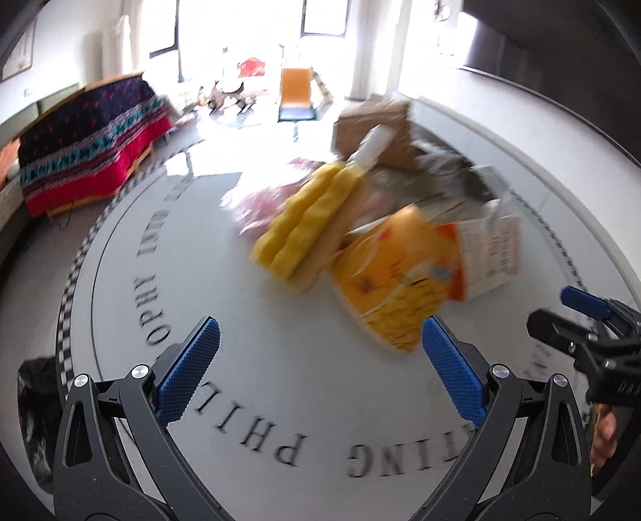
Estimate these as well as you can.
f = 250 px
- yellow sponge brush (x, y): column 309, row 225
